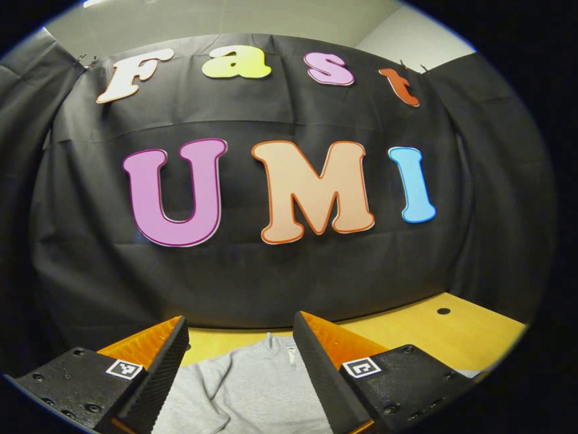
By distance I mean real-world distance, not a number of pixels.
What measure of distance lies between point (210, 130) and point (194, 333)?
68.7cm

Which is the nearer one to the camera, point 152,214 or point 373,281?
point 152,214

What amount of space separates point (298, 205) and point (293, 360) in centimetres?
43.5

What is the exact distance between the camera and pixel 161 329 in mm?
97

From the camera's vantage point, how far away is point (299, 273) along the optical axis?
1.855 ft

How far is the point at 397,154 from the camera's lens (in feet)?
2.108

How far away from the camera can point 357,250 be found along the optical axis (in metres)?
0.605

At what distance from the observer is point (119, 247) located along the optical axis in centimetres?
46.2

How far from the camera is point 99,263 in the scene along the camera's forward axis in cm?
43.5

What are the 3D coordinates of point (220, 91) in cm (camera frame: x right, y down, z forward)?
(-18.8, -44.9, 53.4)

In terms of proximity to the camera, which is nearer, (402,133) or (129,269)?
(129,269)

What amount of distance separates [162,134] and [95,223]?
1.204ft

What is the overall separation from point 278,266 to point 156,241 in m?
0.338

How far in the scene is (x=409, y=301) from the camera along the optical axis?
2.007 feet

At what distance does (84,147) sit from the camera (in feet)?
1.337

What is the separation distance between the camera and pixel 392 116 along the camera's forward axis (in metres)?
0.669

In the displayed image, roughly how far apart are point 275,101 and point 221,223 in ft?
1.476

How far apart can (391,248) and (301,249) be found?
0.978 feet

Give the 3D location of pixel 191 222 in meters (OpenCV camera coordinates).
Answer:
(-0.245, 0.015, 0.498)

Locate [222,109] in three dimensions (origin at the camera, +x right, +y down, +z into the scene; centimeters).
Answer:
(-17.7, -36.3, 52.9)
